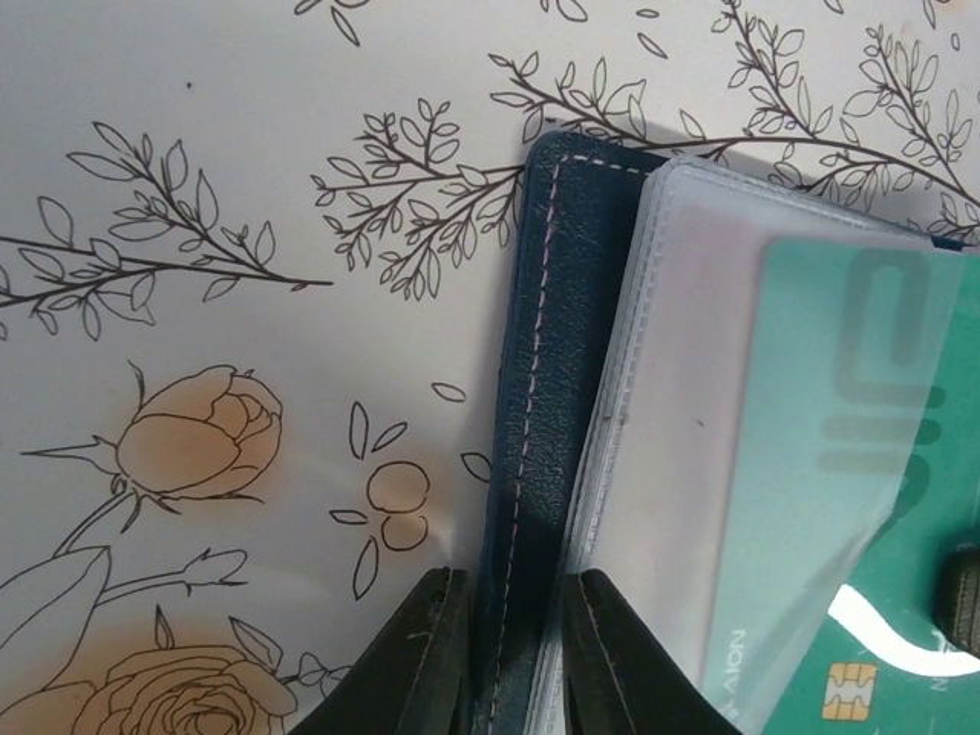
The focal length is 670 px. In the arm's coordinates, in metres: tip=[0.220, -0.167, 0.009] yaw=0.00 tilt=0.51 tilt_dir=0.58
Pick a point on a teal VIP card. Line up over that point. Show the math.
Teal VIP card: pixel (882, 682)
Going straight down, the gripper lands at: (511, 598)
Gap right in the image ~ 0.066 m
Gap up in the image ~ -0.026 m
Image right, in the arm's axes = (cos(yaw), sin(yaw)) = (cos(0.00), sin(0.00)) = (1.000, 0.000)
Image up, in the arm's axes = (-sin(yaw), cos(yaw)) = (0.000, 1.000)
Move = gap right * image right + gap up * image up = 0.066 * (1.000, 0.000) + (-0.026) * (0.000, 1.000) = (0.066, -0.026) m
Target = tip + move = (0.220, -0.167) + (0.066, -0.026) = (0.286, -0.193) m
Length of the move = sqrt(0.066**2 + (-0.026)**2) = 0.071 m
Lined up before the move (within 0.02 m)? 0.071 >= 0.02, so no
